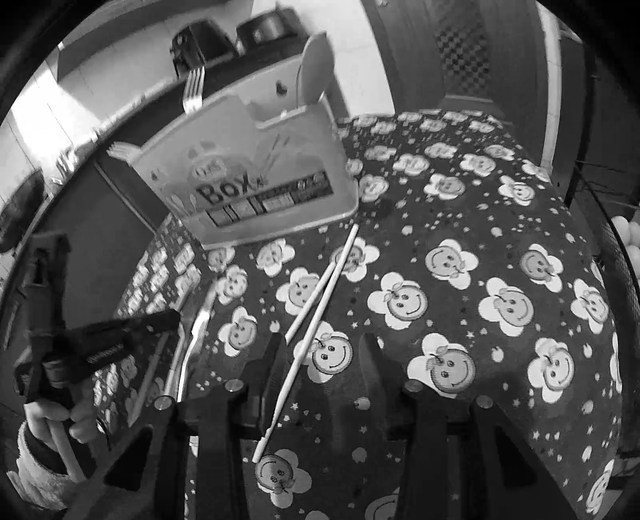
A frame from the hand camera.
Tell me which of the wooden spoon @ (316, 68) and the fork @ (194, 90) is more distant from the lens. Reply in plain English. Farther: the fork
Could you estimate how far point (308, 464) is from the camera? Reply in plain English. Somewhere near 112 millimeters.
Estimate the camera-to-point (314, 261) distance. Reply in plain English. Roughly 198 millimeters from the viewpoint.
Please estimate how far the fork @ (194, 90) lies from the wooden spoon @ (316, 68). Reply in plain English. Best guess: 151 millimeters.
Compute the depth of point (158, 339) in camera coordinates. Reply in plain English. It's about 214 millimeters away.
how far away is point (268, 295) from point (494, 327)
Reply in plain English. Estimated: 166 millimeters.
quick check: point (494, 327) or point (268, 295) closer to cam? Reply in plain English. point (494, 327)
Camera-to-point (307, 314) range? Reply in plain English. It's 171 millimeters away.
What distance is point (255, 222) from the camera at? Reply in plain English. 224 millimeters from the camera.
